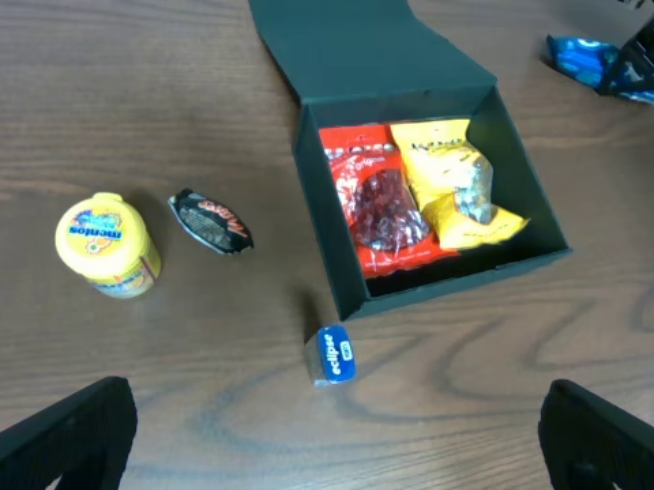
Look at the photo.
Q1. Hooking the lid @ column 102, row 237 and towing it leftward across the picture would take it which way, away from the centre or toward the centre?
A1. away from the centre

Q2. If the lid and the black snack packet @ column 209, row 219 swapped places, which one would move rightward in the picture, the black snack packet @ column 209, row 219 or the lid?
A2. the lid

